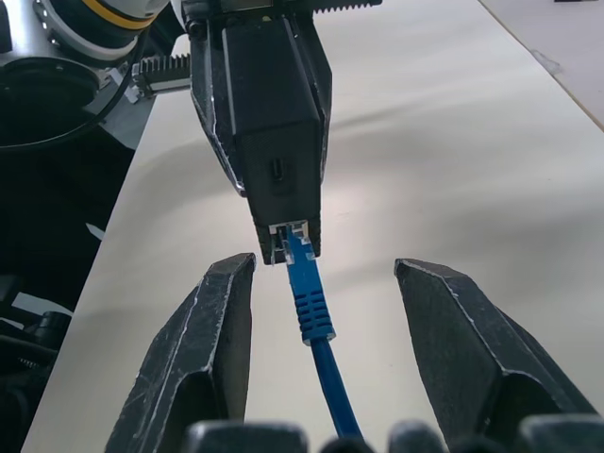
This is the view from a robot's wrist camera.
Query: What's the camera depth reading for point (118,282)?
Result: 0.275 m
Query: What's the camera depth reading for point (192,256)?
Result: 0.270 m
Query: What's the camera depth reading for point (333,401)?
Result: 0.078 m
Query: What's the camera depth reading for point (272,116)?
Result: 0.084 m
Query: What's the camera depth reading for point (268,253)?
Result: 0.115 m
